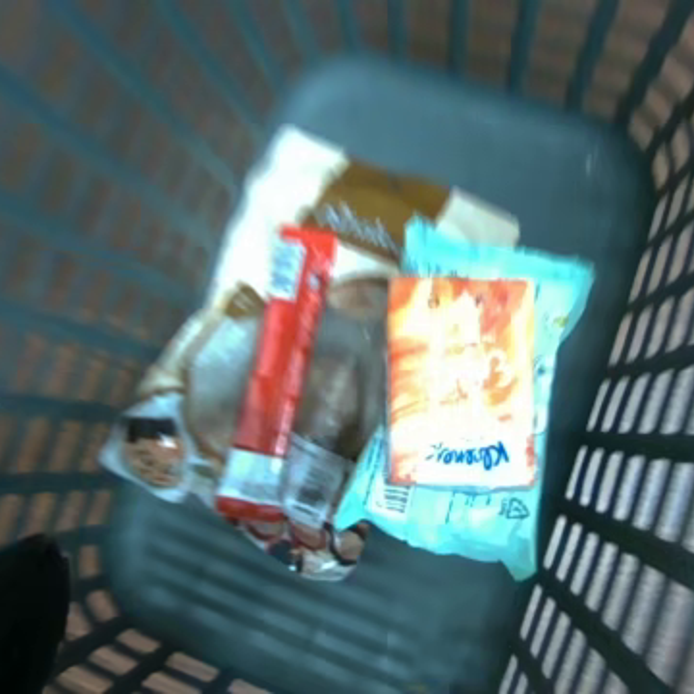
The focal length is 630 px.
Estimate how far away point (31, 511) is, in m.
0.286
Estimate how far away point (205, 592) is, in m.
0.349
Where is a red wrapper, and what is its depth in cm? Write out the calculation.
Position in the image: (247, 492)
Endpoints: (247, 519), (304, 227)
Size in the image = √((304 - 247)² + (519 - 227)²) = 298 px
Actual size ≈ 15.8 cm
Depth = focal length × actual size / size in the image = 630 × 15.8 / 298 = 33.4 cm
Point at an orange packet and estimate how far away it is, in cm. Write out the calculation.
Position in the image: (457, 319)
Endpoints: (460, 277), (462, 486)
Size in the image = √((462 - 460)² + (486 - 277)²) = 209 px
Actual size ≈ 7.4 cm
Depth = focal length × actual size / size in the image = 630 × 7.4 / 209 = 22.3 cm
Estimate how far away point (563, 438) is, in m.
0.332
